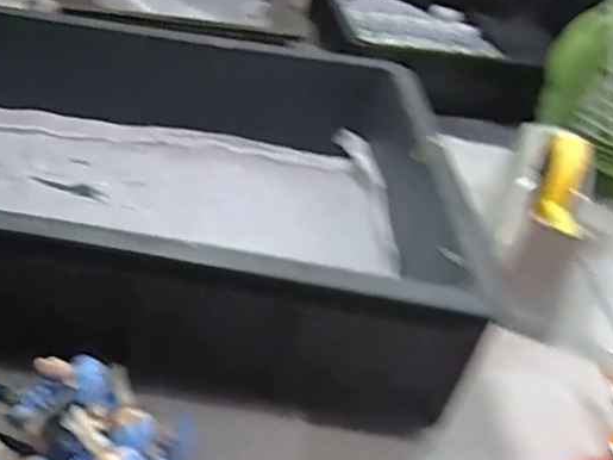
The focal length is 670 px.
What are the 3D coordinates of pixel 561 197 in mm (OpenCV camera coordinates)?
(211, -28, 635)

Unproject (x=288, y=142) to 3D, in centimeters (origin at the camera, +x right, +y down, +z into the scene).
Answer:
(-2.6, -10.5, 82.3)

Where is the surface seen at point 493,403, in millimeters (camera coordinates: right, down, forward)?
(133, 129, 537)

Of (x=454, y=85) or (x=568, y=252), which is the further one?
(x=454, y=85)

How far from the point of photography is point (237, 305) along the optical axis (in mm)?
423

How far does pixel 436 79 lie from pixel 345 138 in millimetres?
221

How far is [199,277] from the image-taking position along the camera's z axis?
0.409m

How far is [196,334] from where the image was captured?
446 millimetres

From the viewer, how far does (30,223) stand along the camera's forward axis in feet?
1.267

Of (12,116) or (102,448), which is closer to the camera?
(102,448)

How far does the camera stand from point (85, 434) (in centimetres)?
36.4

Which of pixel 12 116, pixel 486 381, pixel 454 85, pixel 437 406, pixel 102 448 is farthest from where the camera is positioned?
pixel 454 85

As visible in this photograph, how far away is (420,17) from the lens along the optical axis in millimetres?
1208

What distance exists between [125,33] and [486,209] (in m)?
0.417

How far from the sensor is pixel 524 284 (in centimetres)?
59.8

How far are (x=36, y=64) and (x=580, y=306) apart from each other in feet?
1.927

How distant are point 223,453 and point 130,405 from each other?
7.6cm

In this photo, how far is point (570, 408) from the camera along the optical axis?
1.821 feet

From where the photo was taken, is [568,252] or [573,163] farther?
[573,163]

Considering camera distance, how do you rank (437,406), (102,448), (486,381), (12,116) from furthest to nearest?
(12,116) → (486,381) → (437,406) → (102,448)

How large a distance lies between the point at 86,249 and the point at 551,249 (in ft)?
1.225

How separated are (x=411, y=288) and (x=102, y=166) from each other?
1.293 ft

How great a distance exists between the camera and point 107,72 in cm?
72.0
